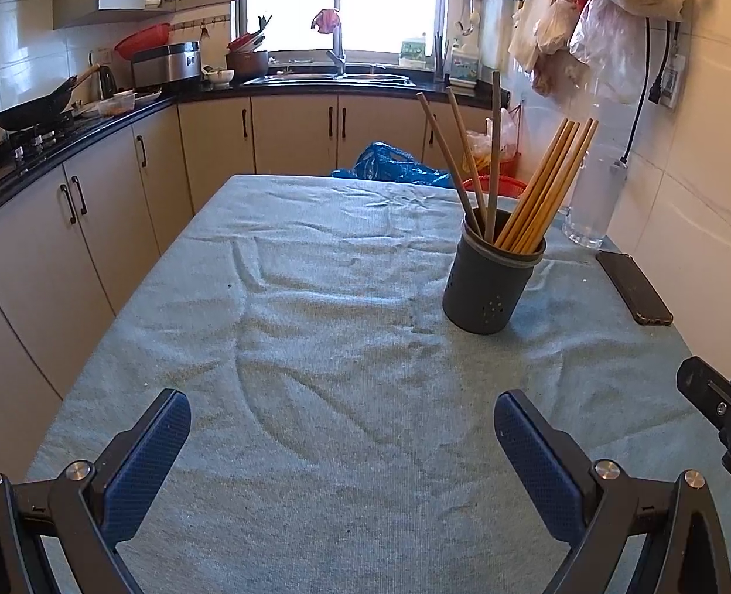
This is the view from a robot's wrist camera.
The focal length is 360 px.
Of the spot at pixel (209, 77) and the spot at pixel (158, 269), the camera is closer to the spot at pixel (158, 269).
The scene depth at the spot at pixel (259, 28) is 135 centimeters.
In this image, the depth of the spot at pixel (338, 325) is roughly 34 centimeters.
Taking depth into account, the spot at pixel (515, 357) and the spot at pixel (61, 271) are 111 centimeters apart.
